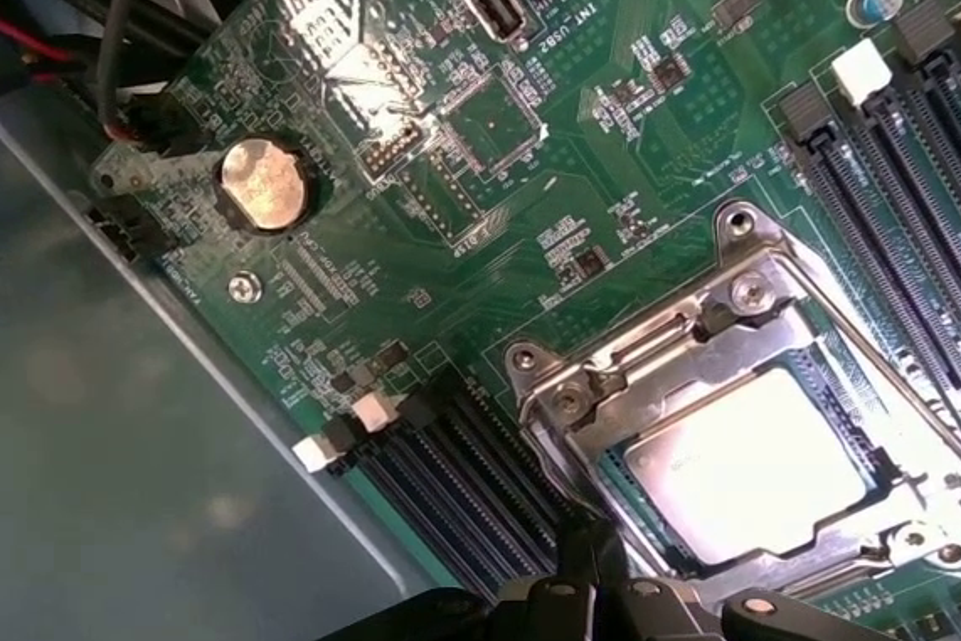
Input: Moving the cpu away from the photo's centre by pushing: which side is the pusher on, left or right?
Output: left
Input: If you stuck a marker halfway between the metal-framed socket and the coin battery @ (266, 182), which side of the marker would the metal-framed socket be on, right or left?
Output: right
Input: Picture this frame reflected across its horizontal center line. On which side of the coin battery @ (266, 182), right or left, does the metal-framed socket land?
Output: right
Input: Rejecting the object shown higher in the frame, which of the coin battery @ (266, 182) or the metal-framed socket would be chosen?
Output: the metal-framed socket
